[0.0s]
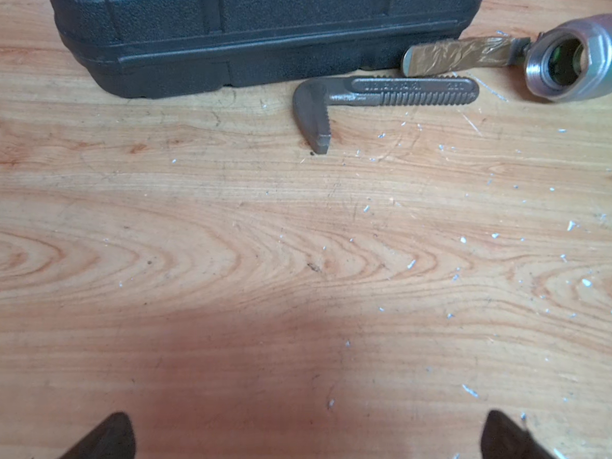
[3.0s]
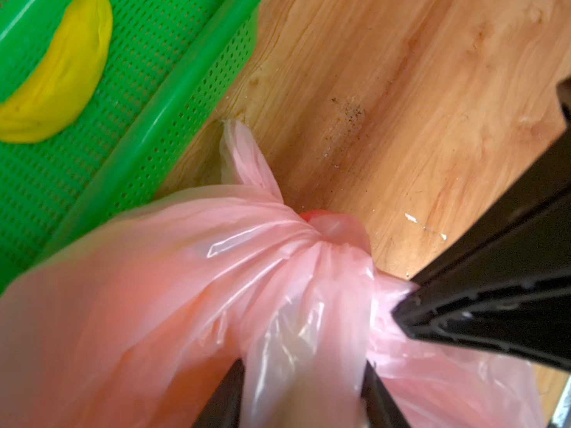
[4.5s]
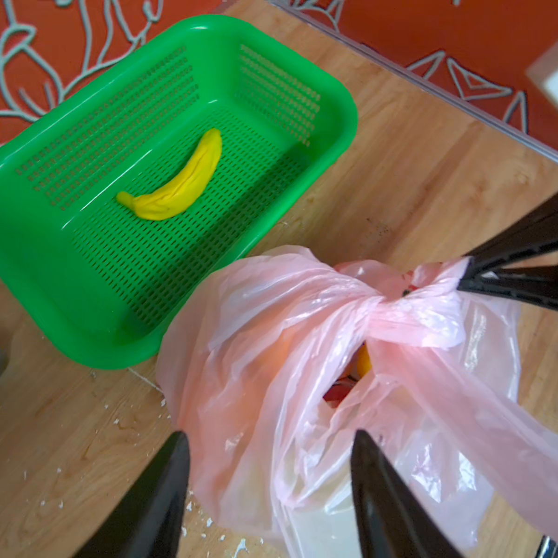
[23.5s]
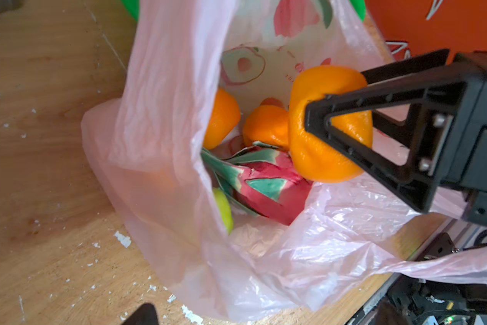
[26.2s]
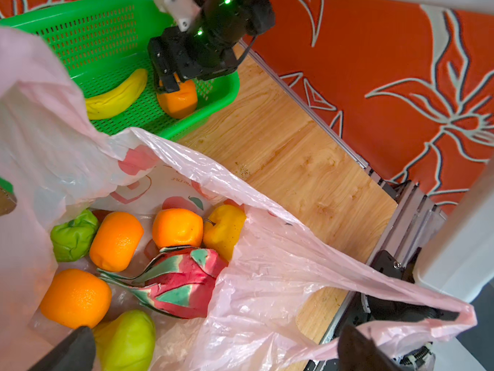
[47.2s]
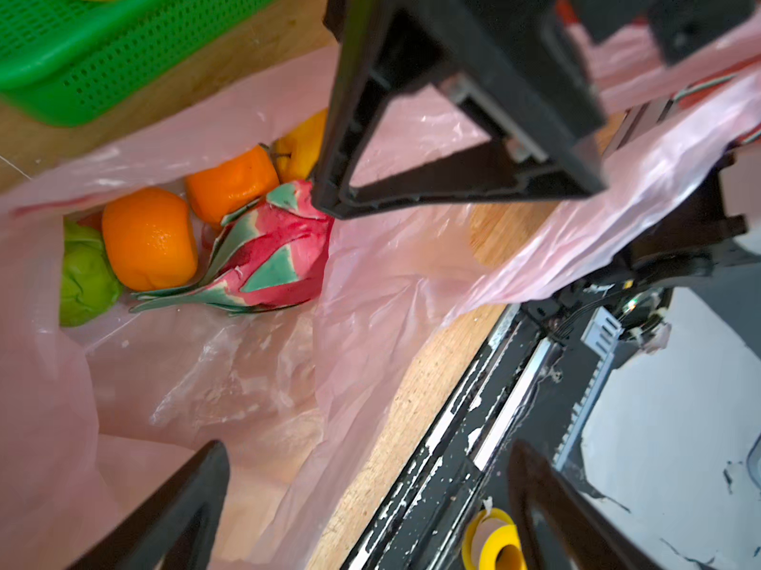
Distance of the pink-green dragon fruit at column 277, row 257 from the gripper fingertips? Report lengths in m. around 0.154 metres
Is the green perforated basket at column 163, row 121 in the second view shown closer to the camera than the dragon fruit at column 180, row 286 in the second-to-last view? yes
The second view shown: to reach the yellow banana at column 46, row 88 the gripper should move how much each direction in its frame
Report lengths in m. left 0.205 metres, then up 0.086 metres, then forward 0.174 metres
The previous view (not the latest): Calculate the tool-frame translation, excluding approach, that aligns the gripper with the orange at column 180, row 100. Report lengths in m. left 0.054 metres, then up 0.039 metres
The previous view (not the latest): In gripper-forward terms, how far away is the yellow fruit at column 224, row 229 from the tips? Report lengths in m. around 0.228 metres
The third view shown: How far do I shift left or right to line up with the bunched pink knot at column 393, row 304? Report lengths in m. right 0.070 metres
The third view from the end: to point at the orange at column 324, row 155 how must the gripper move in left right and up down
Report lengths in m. right 0.045 metres, then up 0.013 metres
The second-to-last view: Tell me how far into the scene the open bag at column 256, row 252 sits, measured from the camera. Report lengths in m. around 0.283 metres
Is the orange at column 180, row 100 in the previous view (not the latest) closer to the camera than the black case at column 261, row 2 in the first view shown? no
